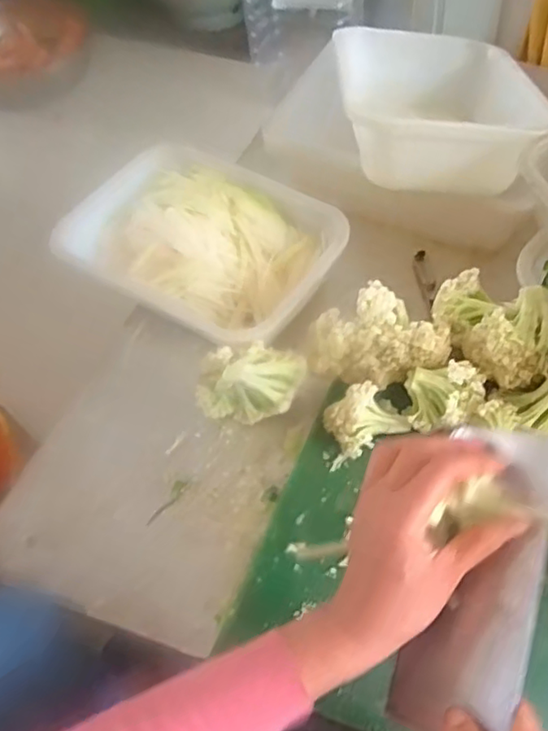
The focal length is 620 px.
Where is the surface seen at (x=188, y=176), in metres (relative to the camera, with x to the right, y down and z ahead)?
(-0.094, -0.212, 0.749)

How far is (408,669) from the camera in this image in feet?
1.324

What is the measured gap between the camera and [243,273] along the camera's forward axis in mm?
678

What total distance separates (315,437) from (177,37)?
153.9 cm

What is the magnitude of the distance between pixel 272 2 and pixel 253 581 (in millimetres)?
1474

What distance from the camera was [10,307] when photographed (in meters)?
1.389

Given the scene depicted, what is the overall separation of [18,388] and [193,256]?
875 millimetres

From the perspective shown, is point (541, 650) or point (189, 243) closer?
point (541, 650)

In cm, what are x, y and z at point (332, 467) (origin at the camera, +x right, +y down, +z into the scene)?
(5.5, 9.6, 56.4)

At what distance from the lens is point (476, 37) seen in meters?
0.776

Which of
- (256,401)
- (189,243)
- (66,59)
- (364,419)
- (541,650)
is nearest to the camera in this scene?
(541,650)

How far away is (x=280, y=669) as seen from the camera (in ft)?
1.192

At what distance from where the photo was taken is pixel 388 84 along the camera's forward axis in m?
0.785

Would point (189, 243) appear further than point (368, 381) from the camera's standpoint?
Yes

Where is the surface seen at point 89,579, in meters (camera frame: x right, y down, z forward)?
(-0.161, 0.191, 0.550)

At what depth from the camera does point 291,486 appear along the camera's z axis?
55.9 cm

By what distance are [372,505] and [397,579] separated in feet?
0.173

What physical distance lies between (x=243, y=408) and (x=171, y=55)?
57.73 inches

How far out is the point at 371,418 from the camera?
1.810ft

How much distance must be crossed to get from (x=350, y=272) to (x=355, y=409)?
8.86 inches

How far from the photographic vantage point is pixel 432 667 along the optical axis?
0.396m

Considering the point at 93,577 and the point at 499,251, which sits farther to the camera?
the point at 499,251

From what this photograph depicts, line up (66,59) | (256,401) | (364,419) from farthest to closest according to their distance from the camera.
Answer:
(66,59) > (256,401) > (364,419)
